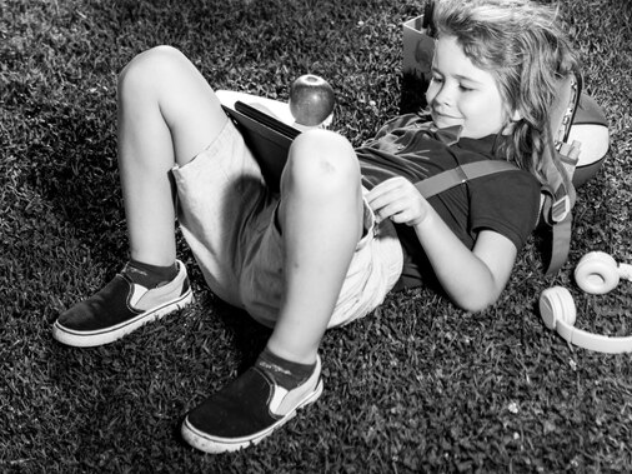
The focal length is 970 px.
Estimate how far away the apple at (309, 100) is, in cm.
351.2
